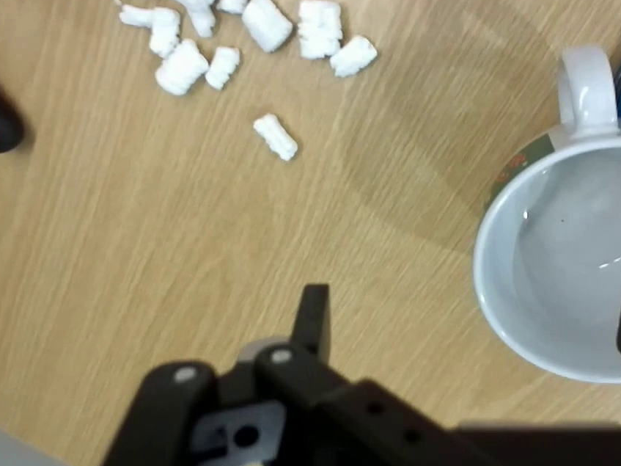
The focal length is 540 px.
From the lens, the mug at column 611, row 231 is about 30 centimeters away.
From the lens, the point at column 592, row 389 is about 35 centimeters away.
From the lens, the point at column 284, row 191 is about 37 centimeters away.
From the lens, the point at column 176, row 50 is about 34 centimeters away.
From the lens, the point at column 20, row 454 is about 57 centimeters away.
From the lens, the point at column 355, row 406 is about 9 centimeters away.
